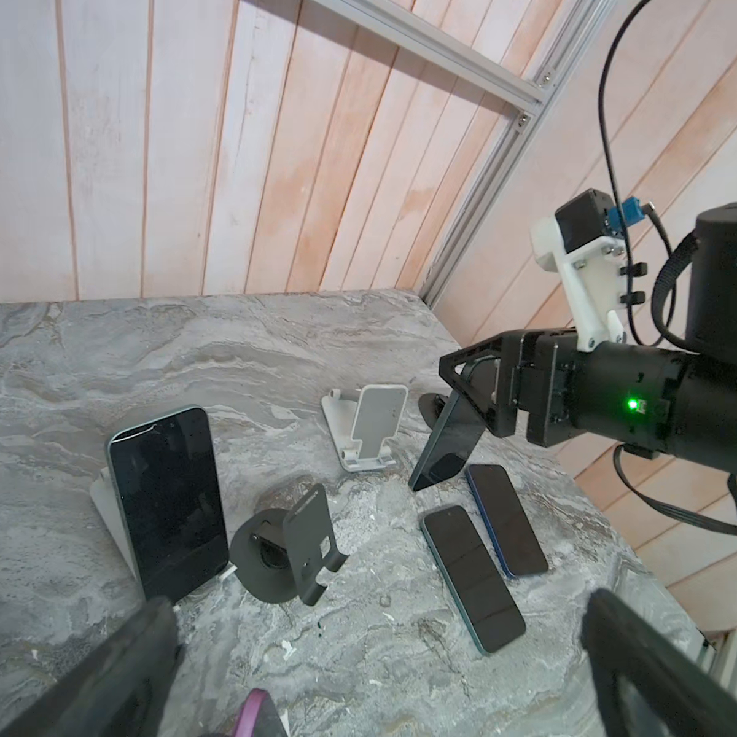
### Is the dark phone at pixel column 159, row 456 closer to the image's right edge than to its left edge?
no

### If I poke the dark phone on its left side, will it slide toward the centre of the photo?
yes

